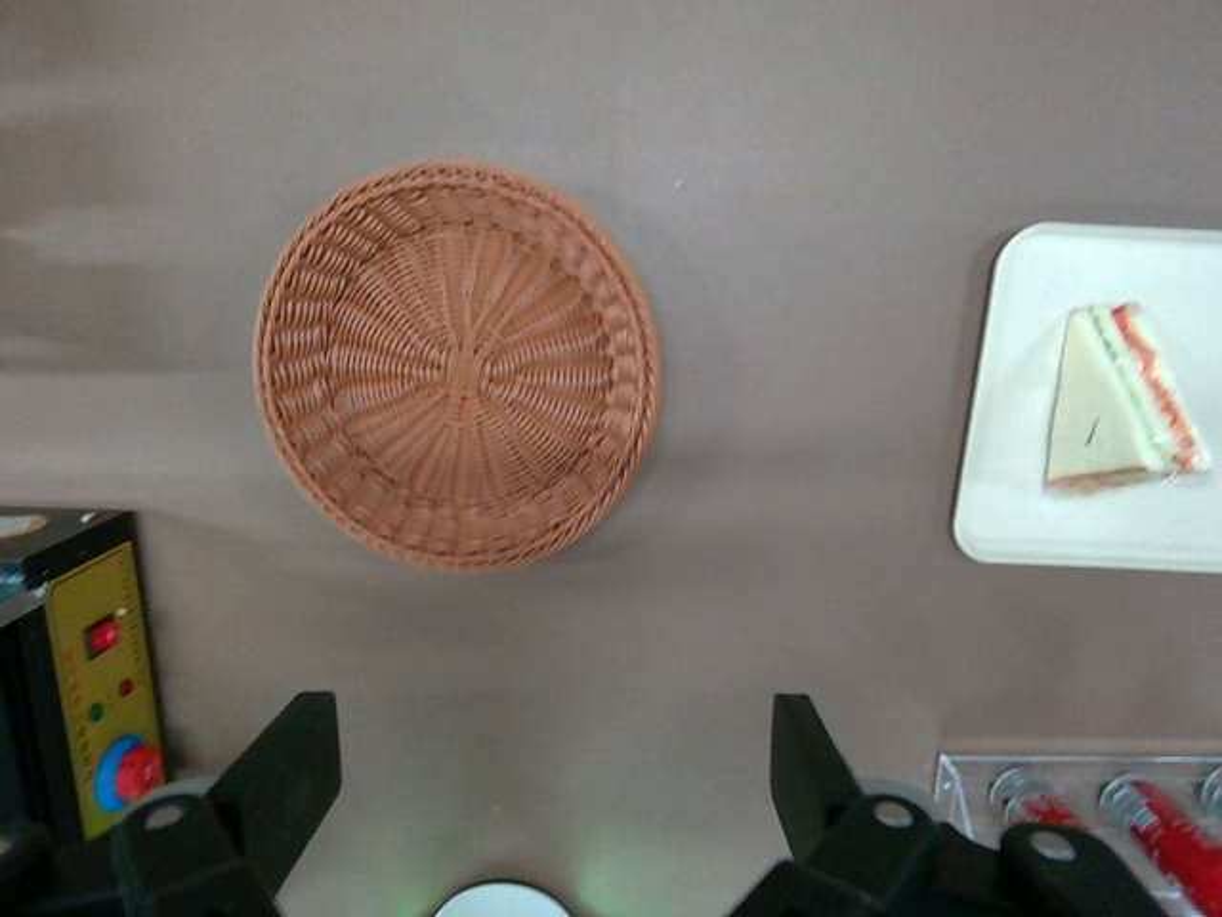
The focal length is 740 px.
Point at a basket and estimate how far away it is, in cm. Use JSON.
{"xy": [459, 365], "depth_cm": 56.5}
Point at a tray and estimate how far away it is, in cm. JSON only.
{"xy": [1011, 480], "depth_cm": 59.7}
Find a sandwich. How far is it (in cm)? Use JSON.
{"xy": [1123, 402], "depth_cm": 51.3}
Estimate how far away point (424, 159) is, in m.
0.55
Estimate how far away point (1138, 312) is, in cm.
56.2
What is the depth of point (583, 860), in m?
0.69
